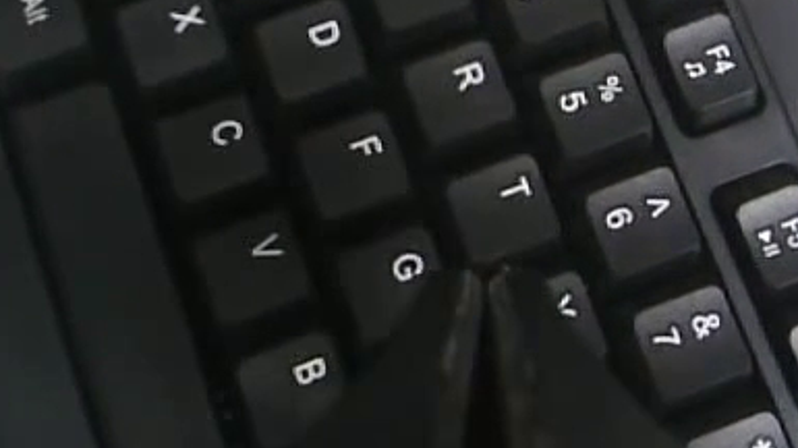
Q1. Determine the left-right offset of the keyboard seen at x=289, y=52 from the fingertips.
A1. 2.9 cm left

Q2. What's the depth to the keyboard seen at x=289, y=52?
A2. ~15.6 cm

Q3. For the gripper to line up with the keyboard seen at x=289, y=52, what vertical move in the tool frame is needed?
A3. 2.7 cm up

